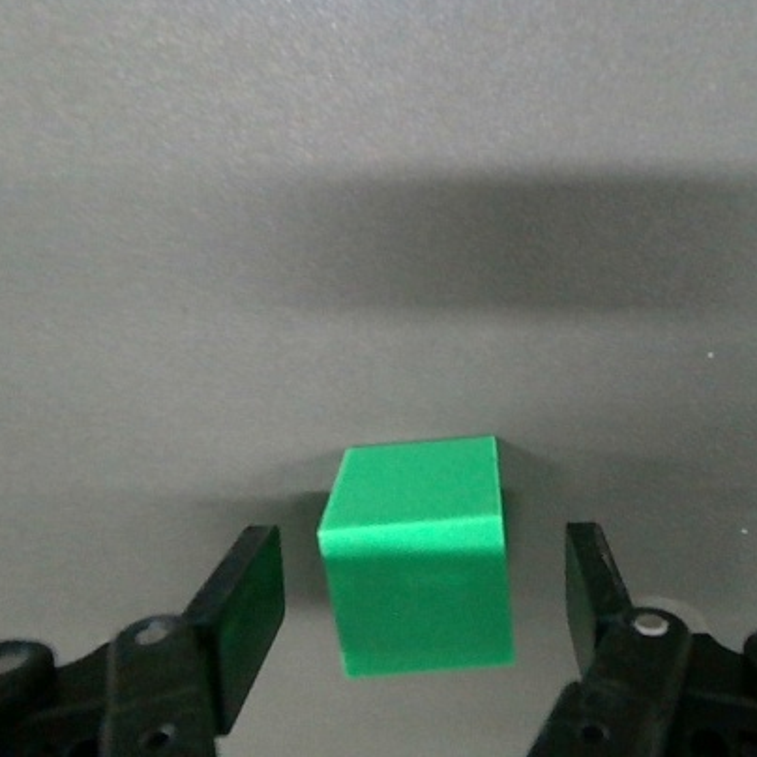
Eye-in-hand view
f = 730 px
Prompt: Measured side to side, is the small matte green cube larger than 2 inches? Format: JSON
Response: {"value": false}

